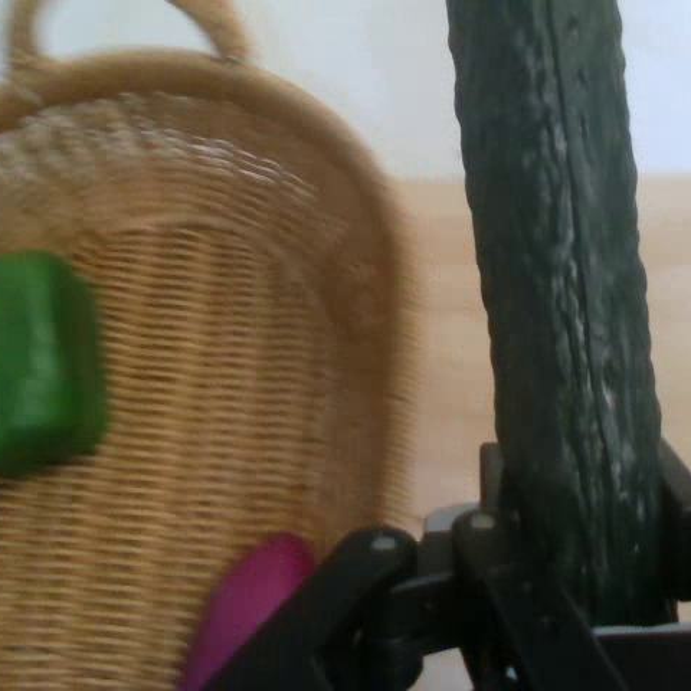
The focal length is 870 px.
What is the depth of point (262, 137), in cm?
39.5
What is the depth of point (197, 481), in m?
0.368
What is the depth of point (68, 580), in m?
0.355
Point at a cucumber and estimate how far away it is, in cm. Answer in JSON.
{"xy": [569, 333], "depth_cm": 14.2}
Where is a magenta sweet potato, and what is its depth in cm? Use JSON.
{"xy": [245, 599], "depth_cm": 30.1}
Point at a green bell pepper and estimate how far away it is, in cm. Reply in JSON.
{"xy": [20, 360], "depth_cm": 33.2}
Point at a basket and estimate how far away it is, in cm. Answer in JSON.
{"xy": [232, 431], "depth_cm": 37.6}
